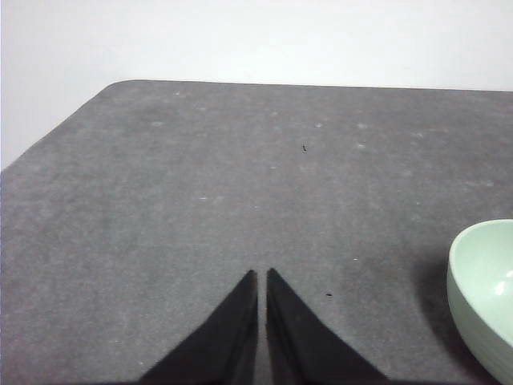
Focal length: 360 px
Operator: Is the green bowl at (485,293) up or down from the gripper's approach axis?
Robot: Down
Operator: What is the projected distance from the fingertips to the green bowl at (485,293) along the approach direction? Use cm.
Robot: 11.4 cm
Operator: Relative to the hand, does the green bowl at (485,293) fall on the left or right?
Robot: Right
